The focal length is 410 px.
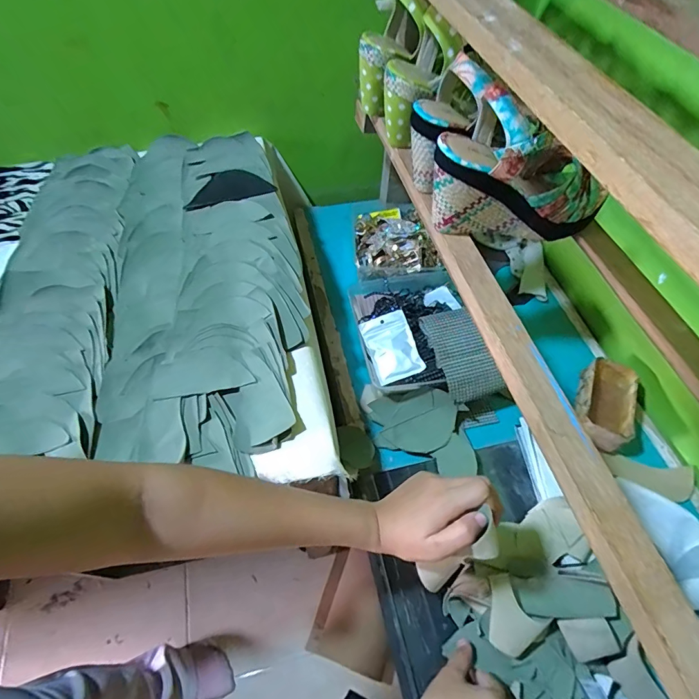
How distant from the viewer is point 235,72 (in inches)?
34.60

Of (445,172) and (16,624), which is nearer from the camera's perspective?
(445,172)

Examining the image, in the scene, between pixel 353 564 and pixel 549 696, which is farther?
pixel 353 564

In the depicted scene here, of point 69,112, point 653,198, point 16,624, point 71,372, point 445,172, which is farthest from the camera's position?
point 16,624

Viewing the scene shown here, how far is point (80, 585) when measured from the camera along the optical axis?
102.9 centimetres

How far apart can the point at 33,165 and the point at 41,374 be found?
1.463 feet

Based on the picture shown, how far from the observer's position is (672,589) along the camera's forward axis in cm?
27.8

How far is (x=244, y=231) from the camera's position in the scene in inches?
24.30

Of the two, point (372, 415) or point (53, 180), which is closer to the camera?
point (372, 415)

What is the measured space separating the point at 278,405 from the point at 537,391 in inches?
10.15

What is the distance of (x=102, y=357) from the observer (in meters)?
0.504

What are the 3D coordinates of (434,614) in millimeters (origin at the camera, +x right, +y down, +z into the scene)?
(95, 297, 465)

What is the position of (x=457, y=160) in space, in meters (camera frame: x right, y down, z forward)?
(0.101, -0.177, 0.389)

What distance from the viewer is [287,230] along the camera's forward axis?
0.621 meters

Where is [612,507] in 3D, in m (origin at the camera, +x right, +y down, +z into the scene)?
(0.192, 0.115, 0.302)

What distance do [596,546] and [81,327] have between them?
589 mm

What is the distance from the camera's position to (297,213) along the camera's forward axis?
870mm

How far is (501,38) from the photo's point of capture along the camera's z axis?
0.303 metres

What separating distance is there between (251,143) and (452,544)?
0.730 m

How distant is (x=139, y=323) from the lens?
0.529 meters

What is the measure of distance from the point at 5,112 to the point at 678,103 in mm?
1061

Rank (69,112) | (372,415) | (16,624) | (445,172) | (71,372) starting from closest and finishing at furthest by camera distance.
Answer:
(445,172) < (71,372) < (372,415) < (69,112) < (16,624)

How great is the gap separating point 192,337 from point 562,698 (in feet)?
1.778
